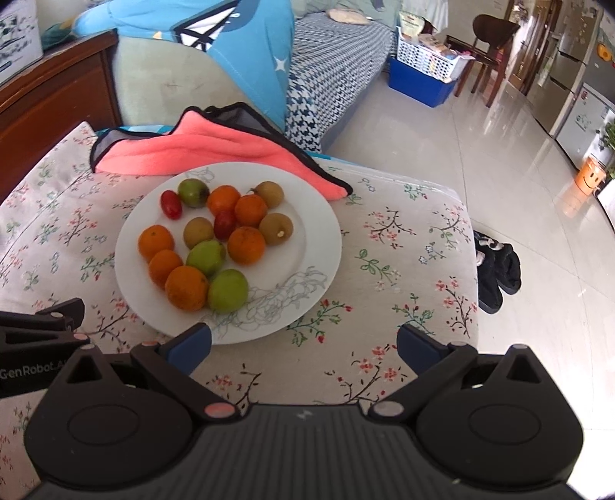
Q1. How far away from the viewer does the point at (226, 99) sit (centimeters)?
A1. 34 centimeters.

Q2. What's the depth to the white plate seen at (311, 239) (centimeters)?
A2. 25 centimeters.

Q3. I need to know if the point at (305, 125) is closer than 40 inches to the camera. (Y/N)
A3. Y.

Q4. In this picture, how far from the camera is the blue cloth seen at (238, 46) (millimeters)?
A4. 273 millimeters.

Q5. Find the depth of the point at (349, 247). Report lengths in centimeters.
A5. 27 centimeters.

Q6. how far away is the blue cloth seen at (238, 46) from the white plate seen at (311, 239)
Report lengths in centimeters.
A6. 26 centimeters.

